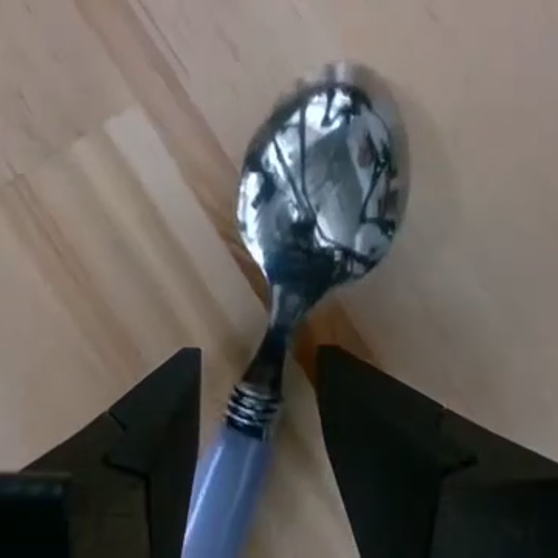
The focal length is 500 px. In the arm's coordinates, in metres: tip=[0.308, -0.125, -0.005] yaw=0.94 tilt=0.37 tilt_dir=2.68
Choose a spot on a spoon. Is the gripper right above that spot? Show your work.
Spoon: at (324, 180)
Going straight down, the gripper lands at: (265, 370)
Gap right in the image ≈ 0.011 m
Gap up in the image ≈ 0.039 m
Image right, in the arm's axes = (cos(yaw), sin(yaw)) = (cos(0.94), sin(0.94)) = (0.590, 0.808)
Image up, in the arm's axes = (-sin(yaw), cos(yaw)) = (-0.808, 0.590)
Move = gap right · image right + gap up · image up = 0.011 · (0.590, 0.808) + 0.039 · (-0.808, 0.590) = (-0.025, 0.032) m
Goal = tip + move = (0.308, -0.125) + (-0.025, 0.032) = (0.283, -0.093) m
Length of the move = √((-0.025)² + 0.032²) = 0.041 m
Lined up (within 0.02 m)? 0.041 ≥ 0.02, so no
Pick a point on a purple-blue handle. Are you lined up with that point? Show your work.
Purple-blue handle: at (231, 470)
Going straight down, the gripper lands at: (265, 370)
Gap right in the image ≈ -0.007 m
Gap up in the image ≈ -0.020 m
Image right, in the arm's axes = (cos(yaw), sin(yaw)) = (cos(0.94), sin(0.94)) = (0.590, 0.808)
Image up, in the arm's axes = (-sin(yaw), cos(yaw)) = (-0.808, 0.590)
Move = gap right · image right + gap up · image up = -0.007 · (0.590, 0.808) + (-0.020) · (-0.808, 0.590) = (0.012, -0.017) m
Goal = tip + move = (0.308, -0.125) + (0.012, -0.017) = (0.320, -0.142) m
Length of the move = √(0.012² + (-0.017)²) = 0.021 m
Lined up (within 0.02 m)? 0.021 ≥ 0.02, so no
